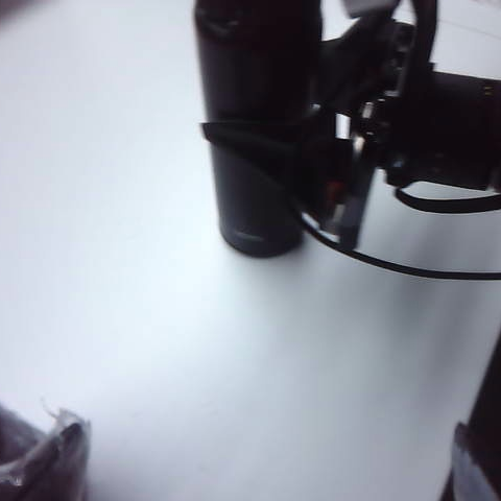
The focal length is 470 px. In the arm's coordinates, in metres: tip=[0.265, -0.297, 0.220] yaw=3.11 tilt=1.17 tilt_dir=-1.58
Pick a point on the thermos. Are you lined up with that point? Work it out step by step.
Thermos: pixel (254, 209)
Where the gripper would land if lowered vertically: below the image
Error right in the image ≈ -0.037 m
Error up in the image ≈ 0.183 m
Image right, in the arm's axes = (cos(yaw), sin(yaw)) = (cos(3.11), sin(3.11)) = (-1.000, 0.032)
Image up, in the arm's axes = (-sin(yaw), cos(yaw)) = (-0.032, -1.000)
Move = error right × image right + error up × image up = -0.037 × (-1.000, 0.032) + 0.183 × (-0.032, -1.000) = (0.031, -0.184) m
New position = tip + move = (0.265, -0.297) + (0.031, -0.184) = (0.296, -0.481) m
Distance to move = √(0.031² + (-0.184)²) = 0.187 m
Lined up (within 0.02 m)? 0.187 ≥ 0.02, so no
